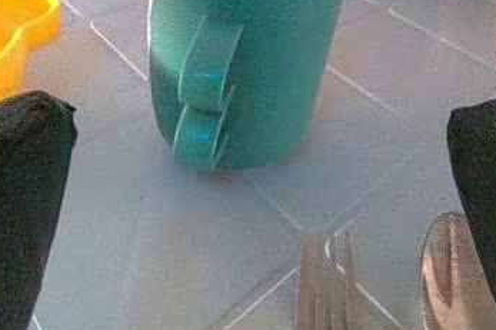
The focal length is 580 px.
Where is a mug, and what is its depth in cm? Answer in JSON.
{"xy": [246, 42], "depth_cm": 19.8}
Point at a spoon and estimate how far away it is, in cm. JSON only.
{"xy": [466, 317], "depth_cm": 18.0}
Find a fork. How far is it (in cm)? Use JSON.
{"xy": [330, 327], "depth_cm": 18.4}
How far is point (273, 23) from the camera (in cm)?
19.6
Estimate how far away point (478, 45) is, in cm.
38.0
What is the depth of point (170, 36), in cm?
21.2
